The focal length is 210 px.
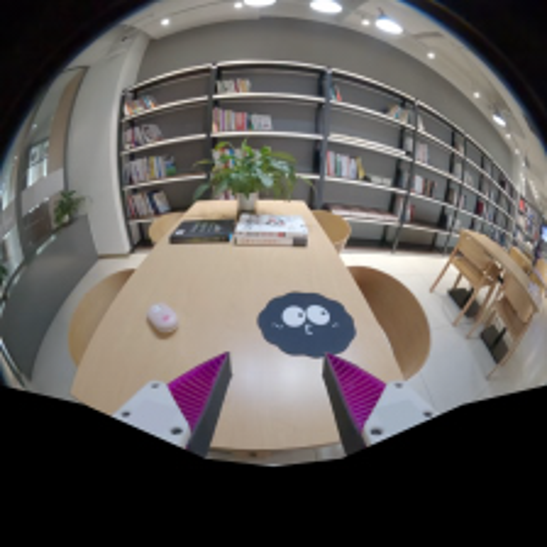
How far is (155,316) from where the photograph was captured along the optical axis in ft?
1.361

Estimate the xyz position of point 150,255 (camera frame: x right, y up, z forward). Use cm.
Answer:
(-45.8, 6.5, 69.5)

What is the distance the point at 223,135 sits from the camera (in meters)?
1.688

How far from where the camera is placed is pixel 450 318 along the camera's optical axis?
4.855ft

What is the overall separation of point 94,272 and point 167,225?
181.5cm

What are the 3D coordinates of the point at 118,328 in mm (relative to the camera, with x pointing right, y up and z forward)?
(-377, -135, 401)

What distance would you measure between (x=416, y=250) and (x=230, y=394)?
3.129m

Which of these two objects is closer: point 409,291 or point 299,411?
point 299,411

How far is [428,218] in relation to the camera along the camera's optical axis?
2.506m

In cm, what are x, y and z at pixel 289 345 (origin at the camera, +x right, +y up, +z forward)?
(3.1, -14.6, 41.2)

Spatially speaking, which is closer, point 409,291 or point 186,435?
point 186,435

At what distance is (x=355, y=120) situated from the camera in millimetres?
1799

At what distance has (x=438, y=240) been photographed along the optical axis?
8.765 ft

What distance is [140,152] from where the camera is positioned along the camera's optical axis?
6.037ft

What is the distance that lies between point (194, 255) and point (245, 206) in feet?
1.222

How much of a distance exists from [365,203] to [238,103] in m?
1.930

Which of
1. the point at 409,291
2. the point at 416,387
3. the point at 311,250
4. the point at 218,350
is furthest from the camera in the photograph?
the point at 416,387

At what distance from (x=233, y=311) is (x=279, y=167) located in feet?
1.945

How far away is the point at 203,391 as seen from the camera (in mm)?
98

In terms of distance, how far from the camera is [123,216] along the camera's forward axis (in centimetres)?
197.1

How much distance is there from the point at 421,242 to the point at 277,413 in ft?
11.350

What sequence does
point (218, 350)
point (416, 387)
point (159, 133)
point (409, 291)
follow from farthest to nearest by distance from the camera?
point (159, 133), point (416, 387), point (409, 291), point (218, 350)

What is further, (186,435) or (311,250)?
(311,250)
